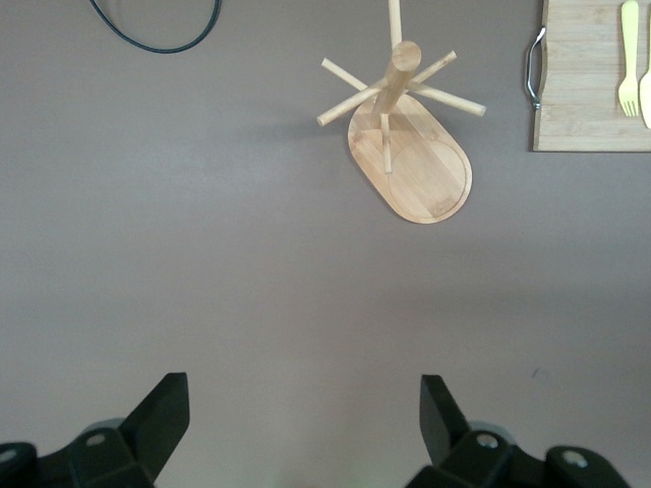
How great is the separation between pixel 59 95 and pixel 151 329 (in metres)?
0.404

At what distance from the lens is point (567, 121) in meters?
0.579

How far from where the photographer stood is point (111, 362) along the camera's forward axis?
2.207ft

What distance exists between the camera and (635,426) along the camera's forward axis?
2.138ft

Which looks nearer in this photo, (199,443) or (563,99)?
(563,99)

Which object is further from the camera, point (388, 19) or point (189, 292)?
point (189, 292)

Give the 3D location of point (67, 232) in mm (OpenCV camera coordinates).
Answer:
(-432, -26, 647)

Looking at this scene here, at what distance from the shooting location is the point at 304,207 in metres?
0.627

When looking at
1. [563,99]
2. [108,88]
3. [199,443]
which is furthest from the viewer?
[199,443]

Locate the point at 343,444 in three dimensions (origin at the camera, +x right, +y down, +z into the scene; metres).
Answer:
(0.025, 0.339, 0.676)

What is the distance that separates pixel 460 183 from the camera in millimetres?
604

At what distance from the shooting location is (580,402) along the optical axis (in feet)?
2.134

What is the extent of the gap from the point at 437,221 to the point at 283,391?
15.06 inches

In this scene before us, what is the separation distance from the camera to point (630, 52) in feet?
1.836

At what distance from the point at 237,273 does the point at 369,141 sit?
0.976 feet

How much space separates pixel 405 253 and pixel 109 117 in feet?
1.700

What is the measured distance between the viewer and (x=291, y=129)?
613mm

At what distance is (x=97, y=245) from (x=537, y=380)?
0.763m

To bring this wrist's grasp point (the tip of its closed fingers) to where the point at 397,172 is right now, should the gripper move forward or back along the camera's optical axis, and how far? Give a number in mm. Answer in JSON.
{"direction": "forward", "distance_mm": 441}

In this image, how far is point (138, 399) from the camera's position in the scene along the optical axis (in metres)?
0.679

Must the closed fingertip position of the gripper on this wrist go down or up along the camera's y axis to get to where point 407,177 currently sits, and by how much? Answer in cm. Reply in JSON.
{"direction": "up", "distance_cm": 17.1}

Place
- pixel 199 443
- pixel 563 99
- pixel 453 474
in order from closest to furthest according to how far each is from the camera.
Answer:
1. pixel 453 474
2. pixel 563 99
3. pixel 199 443

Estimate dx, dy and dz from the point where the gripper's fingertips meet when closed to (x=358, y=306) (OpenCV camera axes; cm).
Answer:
(5.9, 3.3, 48.0)

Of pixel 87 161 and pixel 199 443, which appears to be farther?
pixel 199 443

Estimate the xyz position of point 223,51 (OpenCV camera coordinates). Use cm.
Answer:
(-16.2, -30.3, 60.2)

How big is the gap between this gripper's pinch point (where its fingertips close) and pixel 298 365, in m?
0.516
